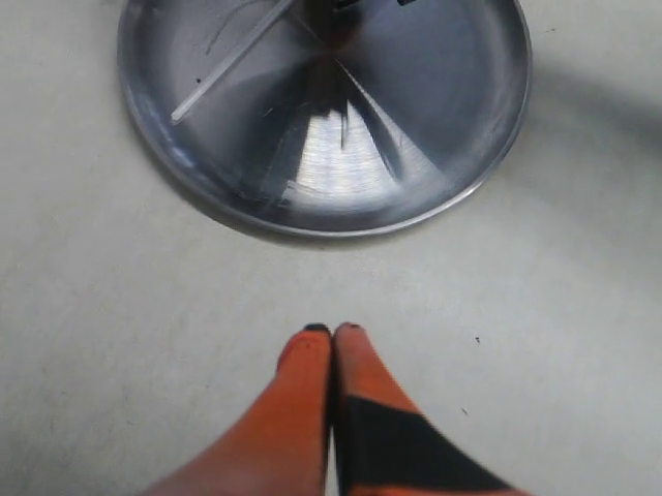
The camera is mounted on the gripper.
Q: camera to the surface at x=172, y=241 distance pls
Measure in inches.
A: 11.5 inches, roughly.
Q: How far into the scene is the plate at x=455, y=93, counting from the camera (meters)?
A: I'd estimate 0.332 meters.
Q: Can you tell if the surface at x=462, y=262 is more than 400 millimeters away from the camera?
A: no
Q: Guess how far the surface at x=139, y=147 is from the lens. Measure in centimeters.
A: I'd say 30.8 centimeters.
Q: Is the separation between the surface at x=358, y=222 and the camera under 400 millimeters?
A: yes
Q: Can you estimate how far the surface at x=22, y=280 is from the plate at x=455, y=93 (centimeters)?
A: That's roughly 27.9 centimeters.
